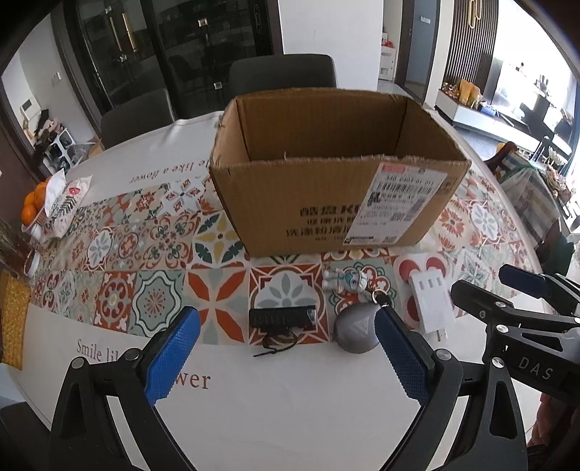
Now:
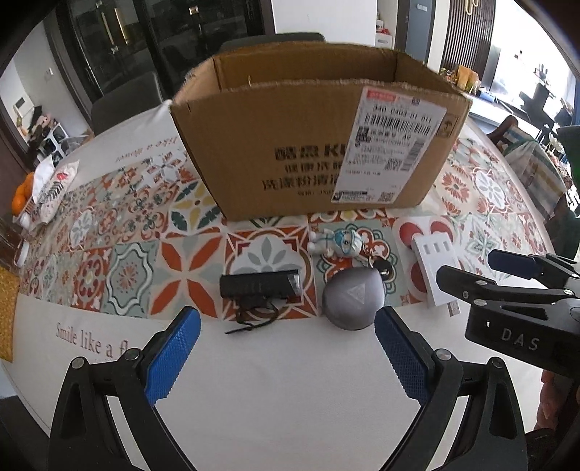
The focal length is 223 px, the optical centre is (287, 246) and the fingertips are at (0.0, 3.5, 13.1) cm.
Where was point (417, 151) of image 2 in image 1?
[418, 206]
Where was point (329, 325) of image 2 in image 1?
[339, 349]
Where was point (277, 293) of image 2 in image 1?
[296, 323]
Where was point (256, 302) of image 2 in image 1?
[279, 330]
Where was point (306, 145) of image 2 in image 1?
[326, 205]
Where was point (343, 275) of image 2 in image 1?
[351, 308]
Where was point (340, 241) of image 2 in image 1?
[349, 281]
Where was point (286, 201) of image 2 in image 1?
[303, 243]
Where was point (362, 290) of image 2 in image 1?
[366, 322]
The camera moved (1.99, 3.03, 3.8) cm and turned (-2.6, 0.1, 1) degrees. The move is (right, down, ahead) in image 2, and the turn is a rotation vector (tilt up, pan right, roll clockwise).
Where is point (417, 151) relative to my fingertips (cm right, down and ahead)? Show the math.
In image 1: (418, 206)
Lens distortion: too large to triangulate
Estimated depth ~ 15.8 cm
Right of the camera ~ 11.3 cm
Down from the camera ~ -8.2 cm
From the fingertips = (right, down, depth) - fingertips = (11.3, -8.2, 15.8) - (0.0, 3.5, 13.1) = (11.3, -11.7, 2.7) cm
Would the fingertips close on that exact spot? no
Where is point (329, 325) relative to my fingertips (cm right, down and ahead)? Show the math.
In image 1: (339, 349)
Lens distortion: too large to triangulate
Estimated depth ~ 18.9 cm
Right of the camera ~ 3.7 cm
Down from the camera ~ 7.1 cm
From the fingertips = (right, down, depth) - fingertips = (3.7, 7.1, 18.9) - (0.0, 3.5, 13.1) = (3.7, 3.6, 5.8) cm
Would the fingertips close on that exact spot? no
